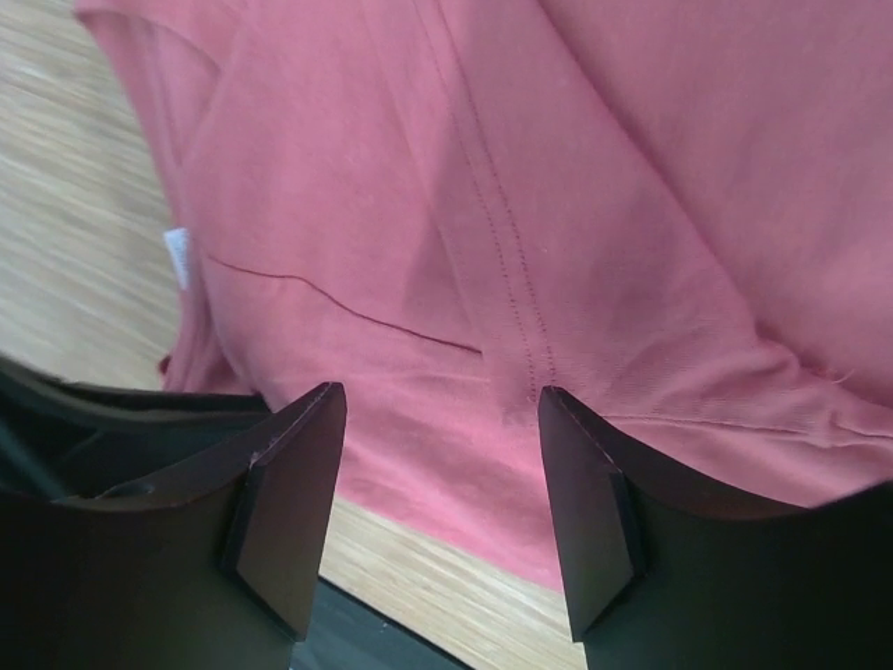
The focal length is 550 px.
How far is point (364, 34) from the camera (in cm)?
16.1
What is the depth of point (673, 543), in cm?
6.3
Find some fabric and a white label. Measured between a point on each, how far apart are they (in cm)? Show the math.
Fabric: pixel (454, 208), depth ≈ 17.2 cm
White label: pixel (175, 237), depth ≈ 23.3 cm
Difference in the image plane ≈ 11.9 cm
Depth difference = 23.3 - 17.2 = 6.1 cm
Straight-line distance = √(difference in the image plane² + depth difference²) = √(11.9² + 6.1²) = 13.4 cm
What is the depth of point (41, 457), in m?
0.150
